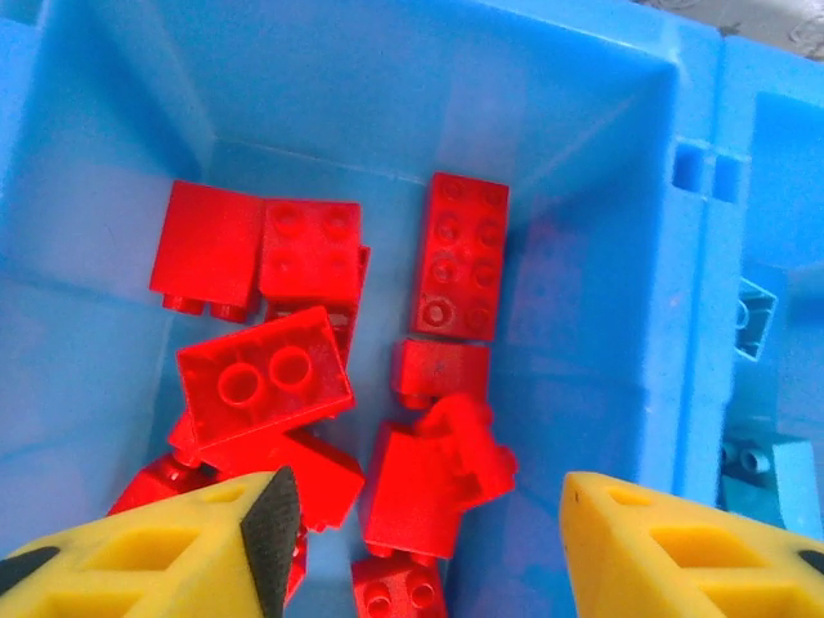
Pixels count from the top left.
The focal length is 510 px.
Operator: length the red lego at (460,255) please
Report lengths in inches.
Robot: approximately 2.5 in
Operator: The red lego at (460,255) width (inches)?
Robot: approximately 1.3 in
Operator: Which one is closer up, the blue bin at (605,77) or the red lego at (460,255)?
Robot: the blue bin
